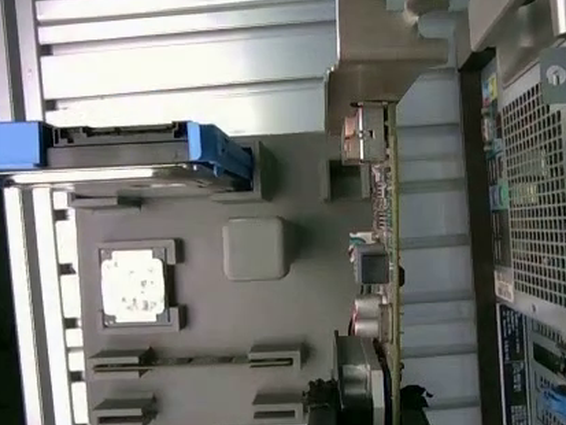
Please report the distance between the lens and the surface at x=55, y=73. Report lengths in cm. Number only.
41.6
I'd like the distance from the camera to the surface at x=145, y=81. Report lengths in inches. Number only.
16.1
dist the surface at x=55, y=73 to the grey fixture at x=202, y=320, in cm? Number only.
21.0
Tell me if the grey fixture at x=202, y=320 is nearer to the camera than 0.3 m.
no
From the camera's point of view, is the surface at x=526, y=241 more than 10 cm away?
yes
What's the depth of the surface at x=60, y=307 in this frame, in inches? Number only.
16.2
